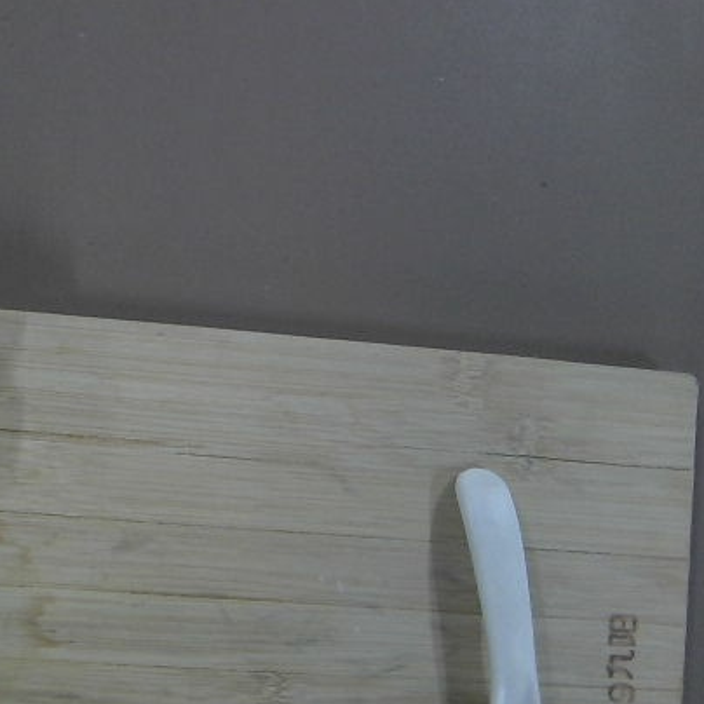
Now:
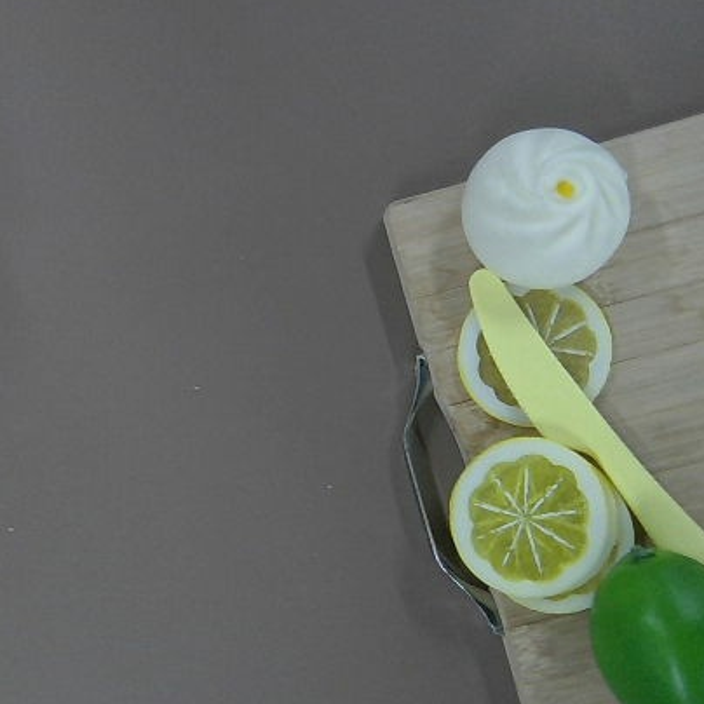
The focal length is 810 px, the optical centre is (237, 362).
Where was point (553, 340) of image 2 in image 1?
out of view
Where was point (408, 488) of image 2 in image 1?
out of view
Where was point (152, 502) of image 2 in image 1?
out of view
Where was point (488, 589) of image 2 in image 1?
out of view
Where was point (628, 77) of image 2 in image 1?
[75, 245]
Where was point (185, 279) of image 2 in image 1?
out of view
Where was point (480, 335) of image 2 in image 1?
out of view
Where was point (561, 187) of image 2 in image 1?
out of view
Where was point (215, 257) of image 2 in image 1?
out of view
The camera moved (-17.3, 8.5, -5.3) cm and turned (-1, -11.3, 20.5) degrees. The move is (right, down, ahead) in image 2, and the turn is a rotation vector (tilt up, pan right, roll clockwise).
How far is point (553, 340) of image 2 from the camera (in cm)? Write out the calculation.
Match in image 1: out of view, so can't triangulate
Estimated depth ≈ 31.4 cm
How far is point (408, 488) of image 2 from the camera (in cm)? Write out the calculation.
Match in image 1: out of view, so can't triangulate
Estimated depth ≈ 33.5 cm
